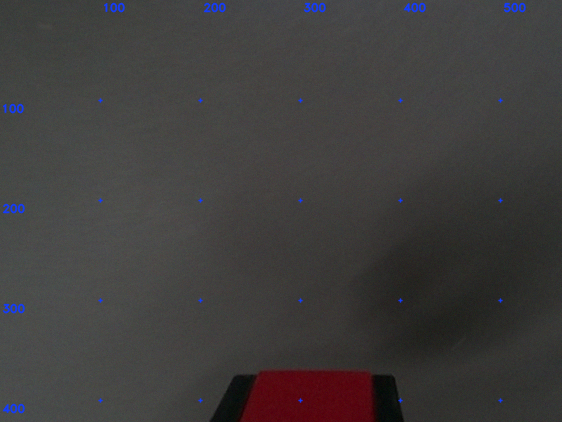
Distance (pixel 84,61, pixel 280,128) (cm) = 7
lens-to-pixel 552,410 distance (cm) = 18
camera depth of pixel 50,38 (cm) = 19
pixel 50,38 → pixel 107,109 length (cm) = 3
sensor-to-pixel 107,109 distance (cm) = 19
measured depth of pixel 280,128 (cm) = 18
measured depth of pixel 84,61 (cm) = 19
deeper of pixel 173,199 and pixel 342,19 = pixel 173,199
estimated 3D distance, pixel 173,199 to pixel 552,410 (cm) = 17
